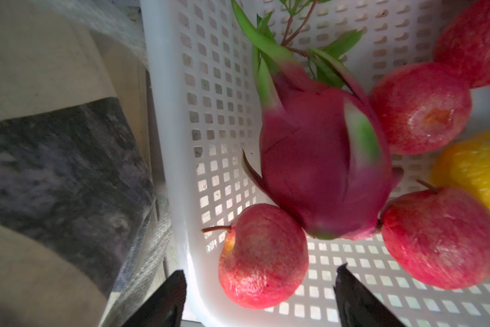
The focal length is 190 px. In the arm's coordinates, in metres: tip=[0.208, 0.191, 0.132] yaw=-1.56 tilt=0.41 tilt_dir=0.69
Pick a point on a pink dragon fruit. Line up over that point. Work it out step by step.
Pink dragon fruit: at (330, 177)
Going straight down, the gripper lands at: (260, 262)
Error right in the image ≈ 0.035 m
Error up in the image ≈ 0.045 m
Image right, in the arm's axes = (cos(yaw), sin(yaw)) = (cos(-1.56), sin(-1.56)) = (0.011, -1.000)
Image up, in the arm's axes = (-sin(yaw), cos(yaw)) = (1.000, 0.011)
Move = error right × image right + error up × image up = 0.035 × (0.011, -1.000) + 0.045 × (1.000, 0.011) = (0.045, -0.035) m
New position = tip + move = (0.208, 0.191) + (0.045, -0.035) = (0.253, 0.156) m
Length of the move = √(0.045² + (-0.035)²) = 0.057 m
Lined up before moving (within 0.02 m)? 0.057 ≥ 0.02, so no
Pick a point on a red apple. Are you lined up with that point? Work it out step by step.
Red apple: at (443, 239)
Going straight down, the gripper lands at: (260, 262)
Error right in the image ≈ 0.098 m
Error up in the image ≈ 0.013 m
Image right, in the arm's axes = (cos(yaw), sin(yaw)) = (cos(-1.56), sin(-1.56)) = (0.011, -1.000)
Image up, in the arm's axes = (-sin(yaw), cos(yaw)) = (1.000, 0.011)
Move = error right × image right + error up × image up = 0.098 × (0.011, -1.000) + 0.013 × (1.000, 0.011) = (0.014, -0.098) m
New position = tip + move = (0.208, 0.191) + (0.014, -0.098) = (0.222, 0.093) m
Length of the move = √(0.014² + (-0.098)²) = 0.099 m
Lined up (within 0.02 m)? 0.099 ≥ 0.02, so no
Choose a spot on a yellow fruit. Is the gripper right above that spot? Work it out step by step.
Yellow fruit: at (479, 164)
Going straight down, the gripper lands at: (260, 262)
Error right in the image ≈ 0.132 m
Error up in the image ≈ 0.050 m
Image right, in the arm's axes = (cos(yaw), sin(yaw)) = (cos(-1.56), sin(-1.56)) = (0.011, -1.000)
Image up, in the arm's axes = (-sin(yaw), cos(yaw)) = (1.000, 0.011)
Move = error right × image right + error up × image up = 0.132 × (0.011, -1.000) + 0.050 × (1.000, 0.011) = (0.051, -0.131) m
New position = tip + move = (0.208, 0.191) + (0.051, -0.131) = (0.259, 0.060) m
Length of the move = √(0.051² + (-0.131)²) = 0.141 m
Lined up (within 0.02 m)? 0.141 ≥ 0.02, so no
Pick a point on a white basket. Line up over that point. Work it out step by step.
White basket: at (198, 44)
Going straight down, the gripper lands at: (260, 262)
Error right in the image ≈ -0.048 m
Error up in the image ≈ 0.121 m
Image right, in the arm's axes = (cos(yaw), sin(yaw)) = (cos(-1.56), sin(-1.56)) = (0.011, -1.000)
Image up, in the arm's axes = (-sin(yaw), cos(yaw)) = (1.000, 0.011)
Move = error right × image right + error up × image up = -0.048 × (0.011, -1.000) + 0.121 × (1.000, 0.011) = (0.120, 0.049) m
New position = tip + move = (0.208, 0.191) + (0.120, 0.049) = (0.328, 0.240) m
Length of the move = √(0.120² + 0.049²) = 0.130 m
Lined up before moving (within 0.02 m)? 0.130 ≥ 0.02, so no
